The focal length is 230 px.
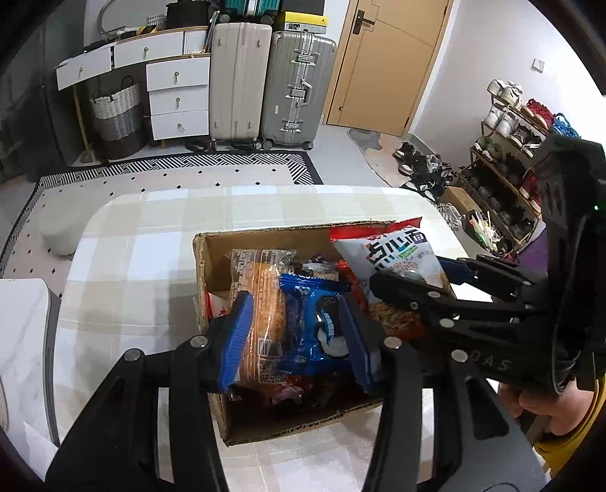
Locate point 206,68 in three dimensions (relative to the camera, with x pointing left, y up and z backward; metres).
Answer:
(0.475, 0.903, -0.930)

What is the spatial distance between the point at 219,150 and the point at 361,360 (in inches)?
56.60

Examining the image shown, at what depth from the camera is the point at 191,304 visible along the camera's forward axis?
11.16 inches

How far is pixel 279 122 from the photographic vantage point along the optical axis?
1.29 meters

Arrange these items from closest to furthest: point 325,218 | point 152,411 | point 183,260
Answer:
point 152,411 < point 183,260 < point 325,218

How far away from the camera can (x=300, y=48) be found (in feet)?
3.07

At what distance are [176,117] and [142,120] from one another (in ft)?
0.93

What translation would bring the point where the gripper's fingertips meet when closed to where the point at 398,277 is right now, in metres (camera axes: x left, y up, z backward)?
(-0.068, 0.009, -0.013)

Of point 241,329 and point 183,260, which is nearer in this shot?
point 241,329

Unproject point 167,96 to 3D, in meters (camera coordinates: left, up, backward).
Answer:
(0.722, 0.803, -0.994)

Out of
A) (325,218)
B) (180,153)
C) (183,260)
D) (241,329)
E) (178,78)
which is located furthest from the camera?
(180,153)

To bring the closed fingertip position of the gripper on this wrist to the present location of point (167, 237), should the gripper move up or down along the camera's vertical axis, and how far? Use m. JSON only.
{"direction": "up", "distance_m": 0.036}

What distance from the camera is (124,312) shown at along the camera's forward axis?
0.25 m

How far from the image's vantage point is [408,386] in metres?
0.05

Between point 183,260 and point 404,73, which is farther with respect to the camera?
point 404,73

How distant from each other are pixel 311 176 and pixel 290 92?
50.9 centimetres

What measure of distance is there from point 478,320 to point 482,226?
1.08 metres

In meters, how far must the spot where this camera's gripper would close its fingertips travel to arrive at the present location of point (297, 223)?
0.28

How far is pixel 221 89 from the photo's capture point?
3.452ft

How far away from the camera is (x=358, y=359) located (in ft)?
0.26

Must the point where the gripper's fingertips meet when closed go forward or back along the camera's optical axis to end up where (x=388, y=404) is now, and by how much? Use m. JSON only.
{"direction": "back", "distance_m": 0.080}

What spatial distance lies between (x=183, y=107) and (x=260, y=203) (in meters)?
1.12

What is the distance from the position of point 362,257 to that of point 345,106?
205.9 cm

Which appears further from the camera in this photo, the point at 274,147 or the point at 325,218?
the point at 274,147

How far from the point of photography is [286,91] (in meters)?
1.14

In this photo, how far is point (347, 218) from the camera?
0.44 metres

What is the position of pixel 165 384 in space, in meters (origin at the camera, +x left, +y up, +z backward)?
(0.046, -0.052, -0.061)
